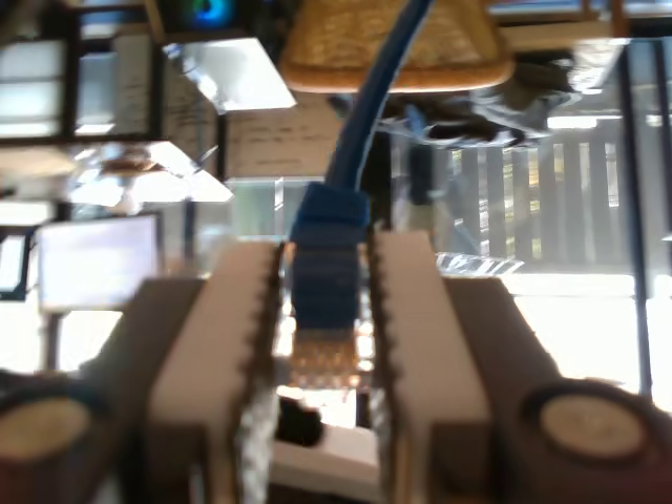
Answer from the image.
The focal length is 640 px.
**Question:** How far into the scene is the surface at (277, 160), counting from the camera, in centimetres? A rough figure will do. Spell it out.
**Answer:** Two hundred fifty centimetres

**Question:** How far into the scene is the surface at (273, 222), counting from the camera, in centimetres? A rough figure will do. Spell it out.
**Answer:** Two hundred seventy-three centimetres

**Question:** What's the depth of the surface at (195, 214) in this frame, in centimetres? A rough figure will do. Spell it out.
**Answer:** Two hundred sixty-nine centimetres

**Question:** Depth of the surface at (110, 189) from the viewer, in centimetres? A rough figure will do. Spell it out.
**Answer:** Two hundred thirteen centimetres

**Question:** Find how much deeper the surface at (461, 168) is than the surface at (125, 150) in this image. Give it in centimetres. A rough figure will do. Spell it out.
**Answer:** One hundred forty centimetres

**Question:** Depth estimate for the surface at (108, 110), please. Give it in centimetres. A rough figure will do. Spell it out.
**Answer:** Two hundred seventy-one centimetres

